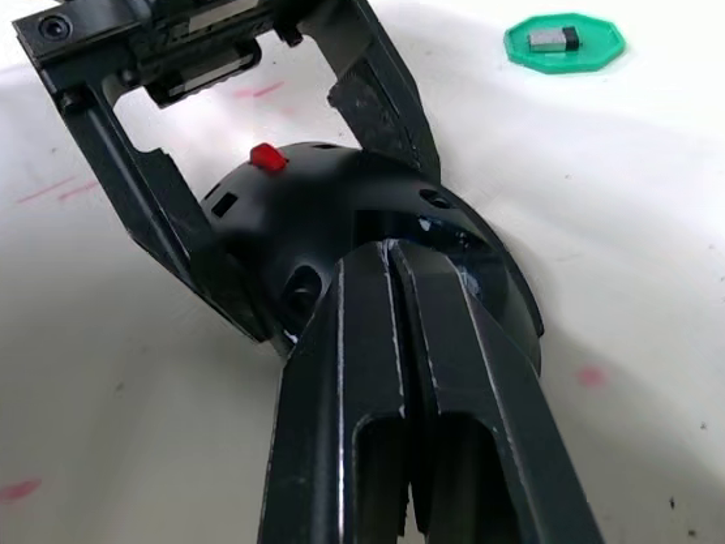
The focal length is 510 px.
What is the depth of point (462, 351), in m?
0.06
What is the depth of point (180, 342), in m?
0.14
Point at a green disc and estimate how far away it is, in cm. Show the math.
Position in the image: (601, 41)
Opposite edges: (506, 46), (623, 39)
Span in the image = √((623 - 506)² + (46 - 39)²) = 117 px
Physical span ≈ 4.6 cm
Distance = focal length · physical span / span in the image = 510 · 4.6 / 117 = 20.1 cm
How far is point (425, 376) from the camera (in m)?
0.06
